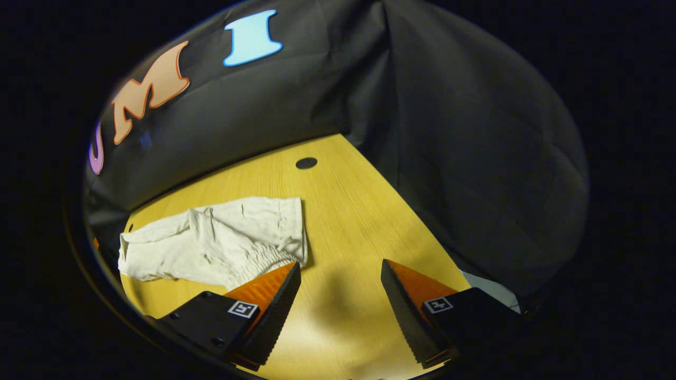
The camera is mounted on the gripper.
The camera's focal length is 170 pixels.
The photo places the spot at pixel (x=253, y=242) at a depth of 0.220 m.
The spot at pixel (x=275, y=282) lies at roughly 0.102 m from the camera.
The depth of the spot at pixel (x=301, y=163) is 0.369 m.
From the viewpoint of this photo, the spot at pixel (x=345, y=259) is 0.208 m away.
